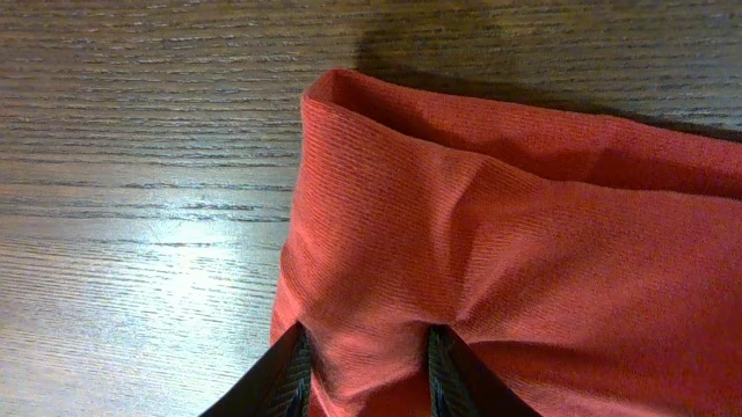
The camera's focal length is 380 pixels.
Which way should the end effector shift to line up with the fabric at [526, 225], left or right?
Right

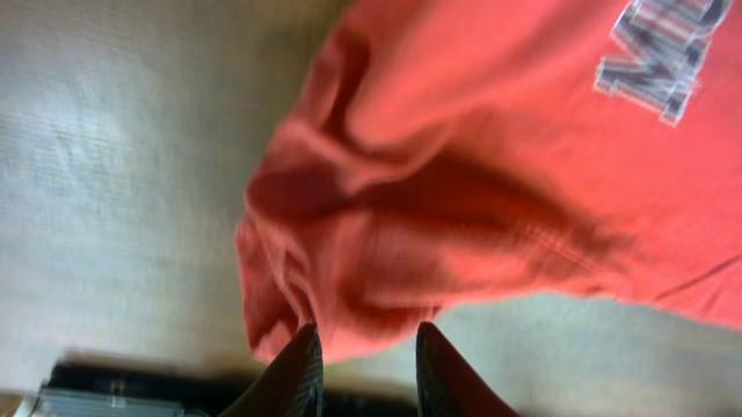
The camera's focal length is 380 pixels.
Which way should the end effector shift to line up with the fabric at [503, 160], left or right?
Right

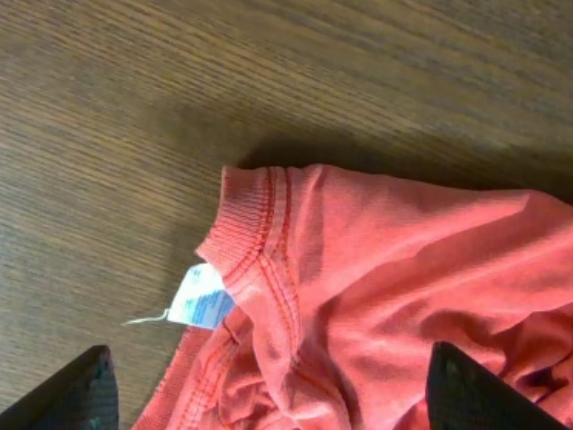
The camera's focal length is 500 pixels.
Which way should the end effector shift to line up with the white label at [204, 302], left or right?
Left

